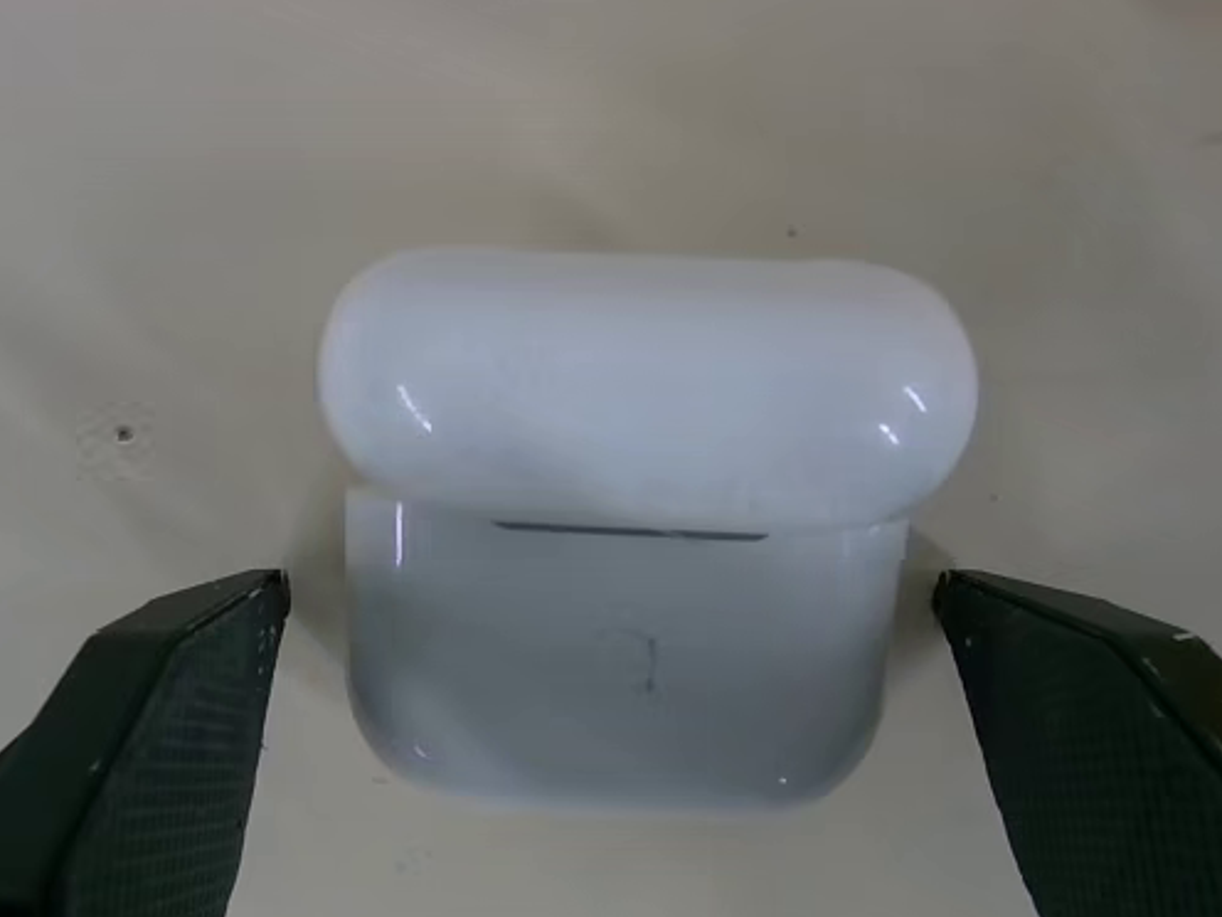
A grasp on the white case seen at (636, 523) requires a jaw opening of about 50 millimeters.
